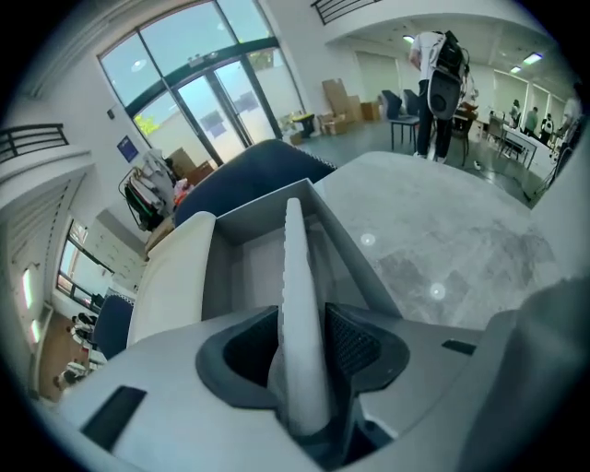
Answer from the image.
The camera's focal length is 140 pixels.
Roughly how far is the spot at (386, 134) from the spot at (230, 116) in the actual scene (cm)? Around 339.3 cm, point to point.
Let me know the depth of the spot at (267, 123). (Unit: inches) Around 112.7 in.
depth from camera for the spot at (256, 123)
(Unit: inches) That's 107.6 in.
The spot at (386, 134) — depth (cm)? Around 222.2 cm.
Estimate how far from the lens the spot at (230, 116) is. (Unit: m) Its depth is about 2.352 m.
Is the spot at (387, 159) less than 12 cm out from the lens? no
